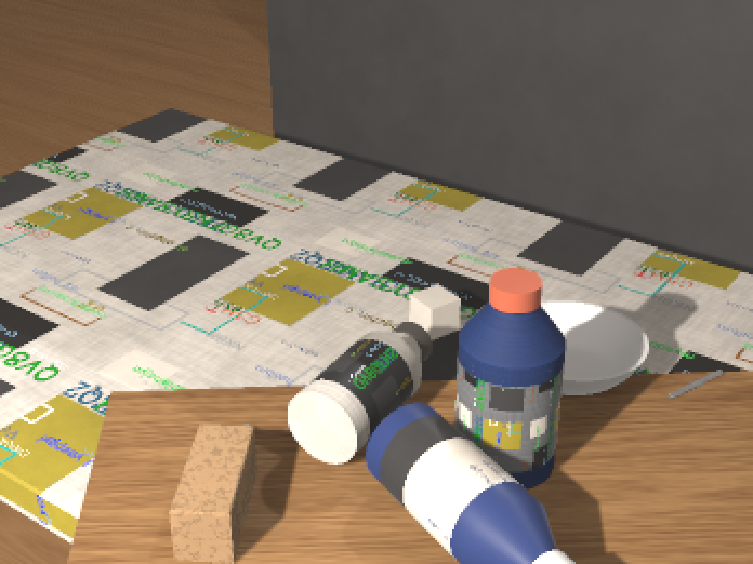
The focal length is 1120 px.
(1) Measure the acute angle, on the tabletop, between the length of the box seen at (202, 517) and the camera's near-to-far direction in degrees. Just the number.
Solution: 4
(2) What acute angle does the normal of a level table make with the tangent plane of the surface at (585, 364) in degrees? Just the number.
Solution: 89
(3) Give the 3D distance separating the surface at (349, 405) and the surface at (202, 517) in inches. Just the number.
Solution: 4.6
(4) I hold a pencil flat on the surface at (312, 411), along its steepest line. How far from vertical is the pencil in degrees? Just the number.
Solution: 0
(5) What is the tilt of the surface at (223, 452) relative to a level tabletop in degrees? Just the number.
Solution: 0
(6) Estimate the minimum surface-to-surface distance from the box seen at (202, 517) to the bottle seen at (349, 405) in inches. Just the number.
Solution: 1.2
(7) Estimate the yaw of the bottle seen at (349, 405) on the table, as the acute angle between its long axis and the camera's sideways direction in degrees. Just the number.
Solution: 59
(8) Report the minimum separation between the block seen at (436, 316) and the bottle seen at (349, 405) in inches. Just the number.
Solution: 1.7
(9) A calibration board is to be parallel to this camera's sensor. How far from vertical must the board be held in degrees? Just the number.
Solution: 29
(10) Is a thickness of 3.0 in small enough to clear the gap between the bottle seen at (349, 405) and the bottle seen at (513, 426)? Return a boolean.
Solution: False
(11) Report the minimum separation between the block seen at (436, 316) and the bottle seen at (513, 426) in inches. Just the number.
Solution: 4.5
